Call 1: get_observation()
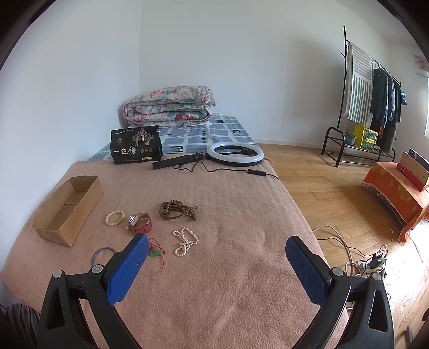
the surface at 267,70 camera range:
53 inches
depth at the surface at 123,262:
3 inches
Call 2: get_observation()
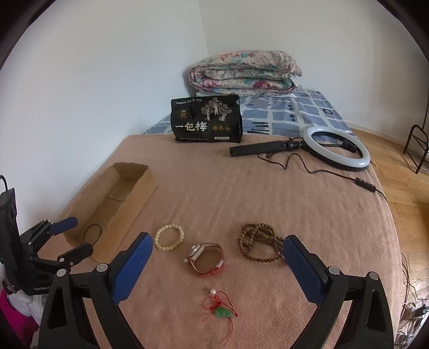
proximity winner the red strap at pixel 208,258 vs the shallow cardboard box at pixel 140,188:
The red strap
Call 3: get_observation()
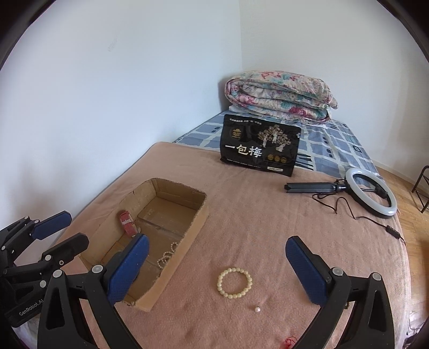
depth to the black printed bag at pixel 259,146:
18 inches
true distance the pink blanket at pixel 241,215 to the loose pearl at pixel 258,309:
8 inches
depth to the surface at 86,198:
16 inches
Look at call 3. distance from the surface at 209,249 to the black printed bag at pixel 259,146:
13 inches
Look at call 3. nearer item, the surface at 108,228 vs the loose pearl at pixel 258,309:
The loose pearl at pixel 258,309
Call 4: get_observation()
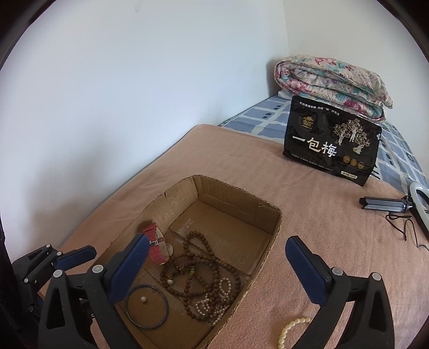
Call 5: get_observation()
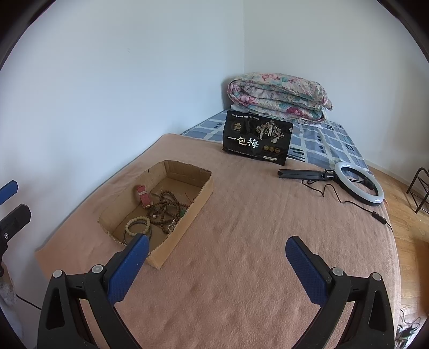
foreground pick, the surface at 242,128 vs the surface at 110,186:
The surface at 110,186
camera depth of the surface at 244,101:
41 inches
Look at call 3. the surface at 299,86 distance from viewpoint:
30 inches
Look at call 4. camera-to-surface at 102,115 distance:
11 inches
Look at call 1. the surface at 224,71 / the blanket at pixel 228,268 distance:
67 inches
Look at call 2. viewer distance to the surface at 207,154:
19 inches
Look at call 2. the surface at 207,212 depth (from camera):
13 inches
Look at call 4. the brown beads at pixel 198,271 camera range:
8 inches
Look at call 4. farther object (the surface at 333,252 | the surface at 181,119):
The surface at 181,119
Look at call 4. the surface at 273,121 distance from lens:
23 inches
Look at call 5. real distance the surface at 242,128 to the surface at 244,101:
25 inches
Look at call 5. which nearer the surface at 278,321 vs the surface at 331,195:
The surface at 278,321
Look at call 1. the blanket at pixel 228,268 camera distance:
11 inches
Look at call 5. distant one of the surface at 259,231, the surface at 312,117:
The surface at 312,117
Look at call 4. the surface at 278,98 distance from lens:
34 inches
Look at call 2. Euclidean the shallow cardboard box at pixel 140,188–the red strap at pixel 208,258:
8 inches
